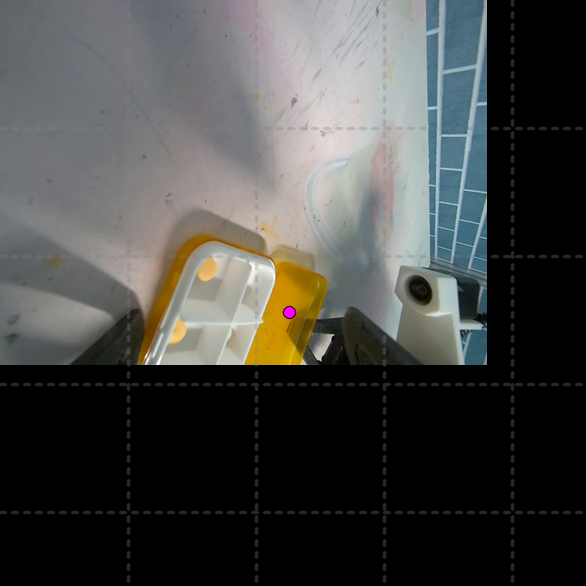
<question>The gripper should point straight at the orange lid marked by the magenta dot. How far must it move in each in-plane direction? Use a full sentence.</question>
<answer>Getting the TCP in line with the orange lid marked by the magenta dot takes 1.3 inches right and 1.8 inches down.</answer>
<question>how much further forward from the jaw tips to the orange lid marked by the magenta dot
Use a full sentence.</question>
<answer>Only counting the approach direction, the orange lid marked by the magenta dot is forward of the fingertip plane by 1.3 inches.</answer>
